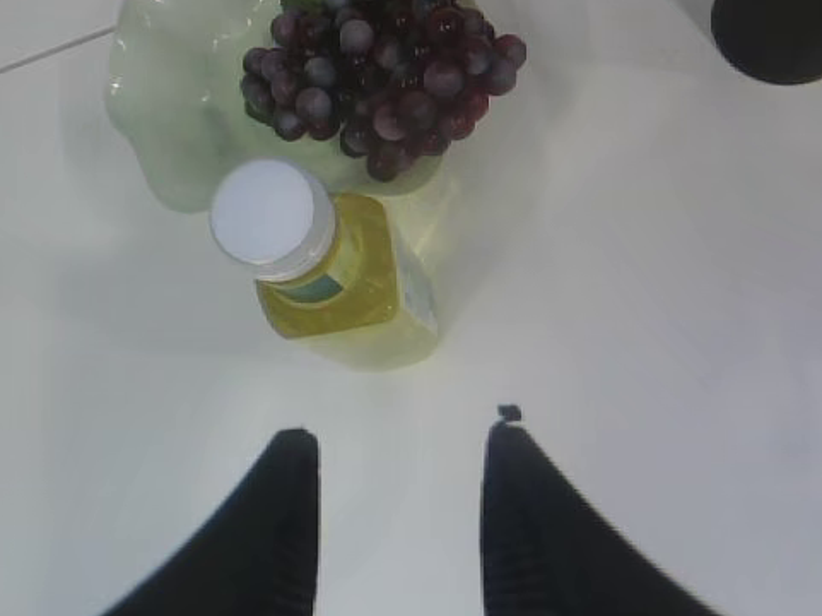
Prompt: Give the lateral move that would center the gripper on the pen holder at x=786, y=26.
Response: Best guess: 7.5 inches right.

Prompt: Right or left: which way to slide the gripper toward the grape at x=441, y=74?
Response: Right, I think.

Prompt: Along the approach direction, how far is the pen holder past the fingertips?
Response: 12.9 inches along the approach axis.

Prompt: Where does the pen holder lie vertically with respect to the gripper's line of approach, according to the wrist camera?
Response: I'd say 1.4 inches up.

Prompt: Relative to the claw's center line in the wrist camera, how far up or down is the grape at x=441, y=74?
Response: Jog 0.7 inches up.

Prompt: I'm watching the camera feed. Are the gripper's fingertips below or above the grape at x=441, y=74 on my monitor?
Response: In the image, the gripper's fingertips are below the grape at x=441, y=74.

